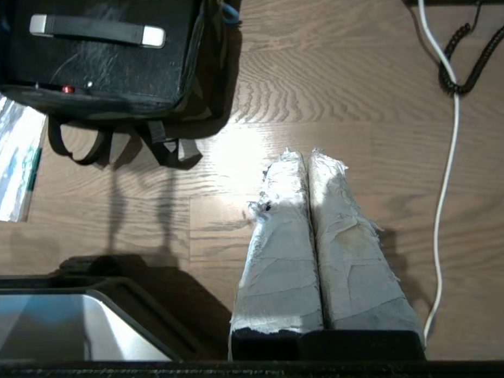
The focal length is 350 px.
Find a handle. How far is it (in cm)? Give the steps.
Pixel: (81, 27)
Edges: (29, 23), (165, 37)
Size in the image = sqrt((165 - 29)^2 + (37 - 23)^2) = 137 px
Physical size: about 20.1 cm
Depth = focal length * physical size / size in the image = 350 * 20.1 / 137 = 51.4 cm
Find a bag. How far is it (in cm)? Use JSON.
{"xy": [108, 54], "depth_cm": 50.2}
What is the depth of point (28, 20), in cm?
50.9
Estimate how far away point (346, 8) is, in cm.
64.3
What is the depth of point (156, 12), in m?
0.501
